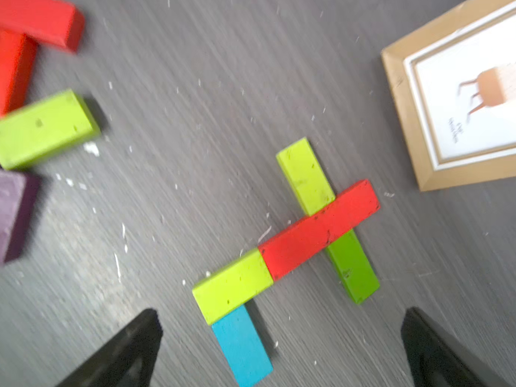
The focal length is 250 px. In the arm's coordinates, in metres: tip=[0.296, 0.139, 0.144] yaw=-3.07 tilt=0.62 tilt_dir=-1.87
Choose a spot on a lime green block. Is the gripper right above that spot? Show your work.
Lime green block: at (35, 131)
Spot straight below the gripper: (251, 258)
Offset right in the picture ≈ -0.152 m
Offset up in the picture ≈ 0.086 m
Picture right, in the arm's axes = (cos(yaw), sin(yaw)) = (cos(-3.07), sin(-3.07)) = (-0.997, -0.072)
Picture up, in the arm's axes = (-sin(yaw), cos(yaw)) = (0.072, -0.997)
Move = offset right * picture right + offset up * picture up = -0.152 * (-0.997, -0.072) + 0.086 * (0.072, -0.997) = (0.158, -0.075) m
New position = tip + move = (0.296, 0.139) + (0.158, -0.075) = (0.454, 0.064) m
Distance to move = sqrt(0.158^2 + (-0.075)^2) = 0.175 m
Lined up (within 0.02 m)? 0.175 >= 0.02, so no
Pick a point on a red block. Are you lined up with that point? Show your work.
Red block: at (320, 228)
Spot straight below the gripper: (251, 258)
Offset right in the picture ≈ 0.060 m
Offset up in the picture ≈ 0.023 m
Picture right, in the arm's axes = (cos(yaw), sin(yaw)) = (cos(-3.07), sin(-3.07)) = (-0.997, -0.072)
Picture up, in the arm's axes = (-sin(yaw), cos(yaw)) = (0.072, -0.997)
Move = offset right * picture right + offset up * picture up = 0.060 * (-0.997, -0.072) + 0.023 * (0.072, -0.997) = (-0.058, -0.027) m
New position = tip + move = (0.296, 0.139) + (-0.058, -0.027) = (0.238, 0.112) m
Distance to move = sqrt((-0.058)^2 + (-0.027)^2) = 0.064 m
Lined up (within 0.02 m)? 0.064 >= 0.02, so no
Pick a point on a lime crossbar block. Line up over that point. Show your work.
Lime crossbar block: at (297, 161)
Spot straight below the gripper: (251, 258)
Offset right in the picture ≈ 0.038 m
Offset up in the picture ≈ 0.078 m
Picture right, in the arm's axes = (cos(yaw), sin(yaw)) = (cos(-3.07), sin(-3.07)) = (-0.997, -0.072)
Picture up, in the arm's axes = (-sin(yaw), cos(yaw)) = (0.072, -0.997)
Move = offset right * picture right + offset up * picture up = 0.038 * (-0.997, -0.072) + 0.078 * (0.072, -0.997) = (-0.032, -0.081) m
New position = tip + move = (0.296, 0.139) + (-0.032, -0.081) = (0.264, 0.058) m
Distance to move = sqrt((-0.032)^2 + (-0.081)^2) = 0.087 m
Already lined up (within 0.02 m)? 0.087 >= 0.02, so no
